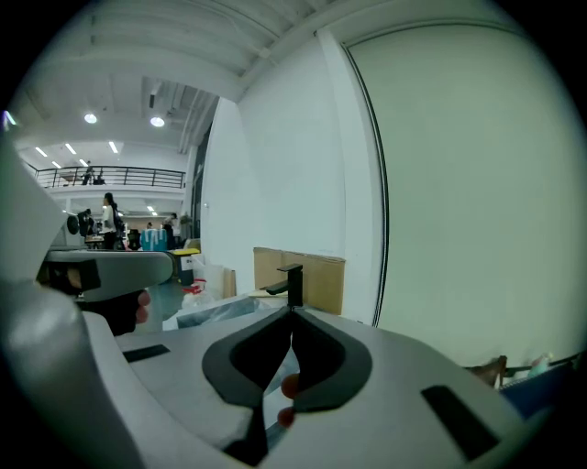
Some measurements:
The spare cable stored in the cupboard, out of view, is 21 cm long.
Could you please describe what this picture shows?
A wide-angle view over a grey and black gripper shows a bright indoor space with white walls, a piece of brown cardboard, a large pale panel on the right, and a person standing in the background on the left.
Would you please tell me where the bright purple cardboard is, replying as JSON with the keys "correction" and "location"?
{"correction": "The cardboard is brown, not bright purple.", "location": "near the middle of the picture, against the white wall, behind the gripper"}
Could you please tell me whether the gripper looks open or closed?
It looks mostly closed.
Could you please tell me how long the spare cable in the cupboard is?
The spare cable is 21 cm long.
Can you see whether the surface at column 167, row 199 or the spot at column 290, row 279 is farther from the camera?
surface at column 167, row 199
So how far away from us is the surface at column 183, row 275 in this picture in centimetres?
165.9
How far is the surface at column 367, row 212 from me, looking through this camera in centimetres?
41.3
